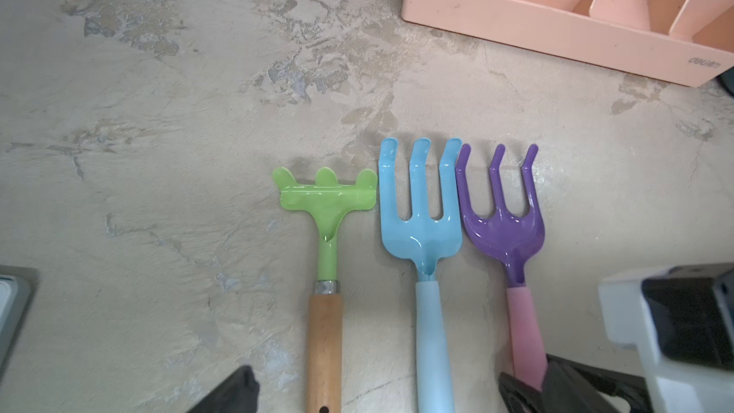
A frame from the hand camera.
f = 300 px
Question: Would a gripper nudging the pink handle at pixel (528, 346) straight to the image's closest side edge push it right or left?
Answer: right

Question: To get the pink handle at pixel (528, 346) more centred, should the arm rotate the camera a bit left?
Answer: no

